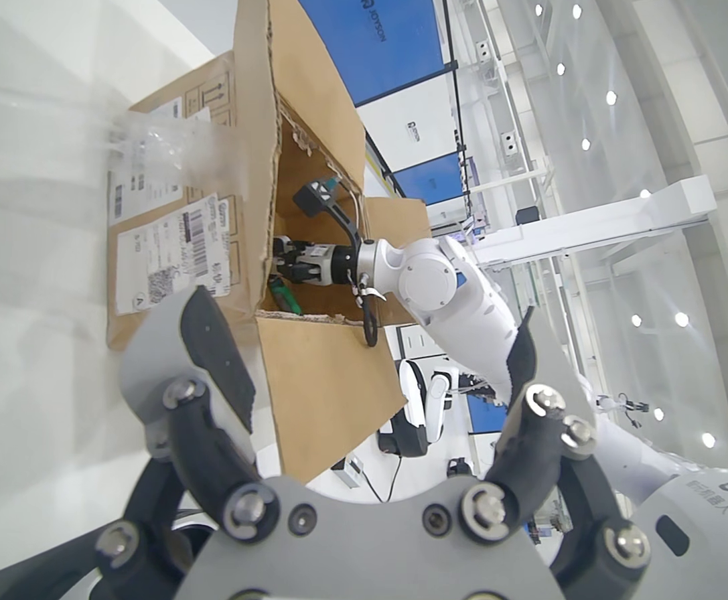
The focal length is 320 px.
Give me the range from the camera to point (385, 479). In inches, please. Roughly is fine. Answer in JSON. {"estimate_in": 99}
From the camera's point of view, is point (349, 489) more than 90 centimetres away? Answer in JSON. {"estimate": true}
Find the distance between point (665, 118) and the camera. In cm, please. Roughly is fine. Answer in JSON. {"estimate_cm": 374}
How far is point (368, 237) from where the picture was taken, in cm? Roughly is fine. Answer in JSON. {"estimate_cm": 53}
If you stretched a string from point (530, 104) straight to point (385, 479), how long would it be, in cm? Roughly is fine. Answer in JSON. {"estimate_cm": 651}
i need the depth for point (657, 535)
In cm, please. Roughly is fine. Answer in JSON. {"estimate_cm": 33}
